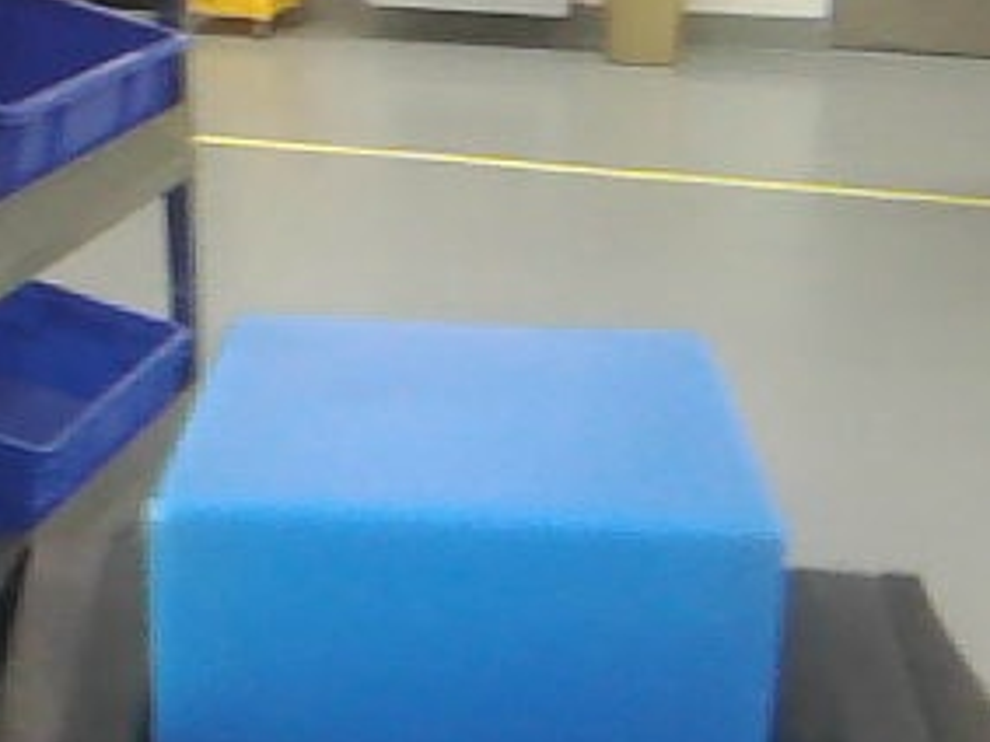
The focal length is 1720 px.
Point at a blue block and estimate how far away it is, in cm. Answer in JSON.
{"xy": [470, 561], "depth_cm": 9.3}
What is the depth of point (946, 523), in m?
2.32
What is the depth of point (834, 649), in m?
0.10
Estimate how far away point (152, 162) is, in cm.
217.0
